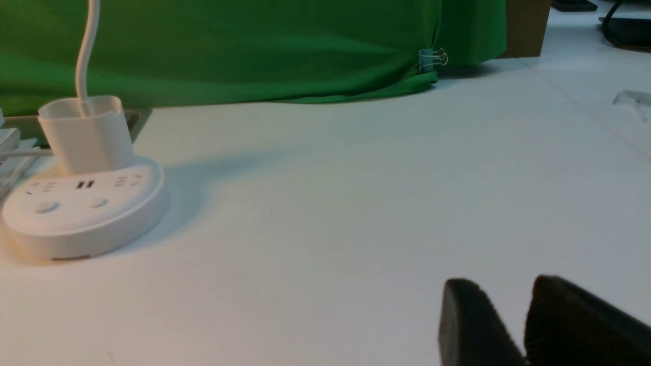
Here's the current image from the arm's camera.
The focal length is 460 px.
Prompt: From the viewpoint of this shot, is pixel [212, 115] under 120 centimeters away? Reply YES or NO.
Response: YES

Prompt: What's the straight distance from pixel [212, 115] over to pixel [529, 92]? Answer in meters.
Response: 0.431 meters

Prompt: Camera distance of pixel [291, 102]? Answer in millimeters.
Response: 641 millimeters

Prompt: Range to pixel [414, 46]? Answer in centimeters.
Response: 62.2 centimeters

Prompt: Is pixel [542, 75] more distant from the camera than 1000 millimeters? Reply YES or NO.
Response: NO

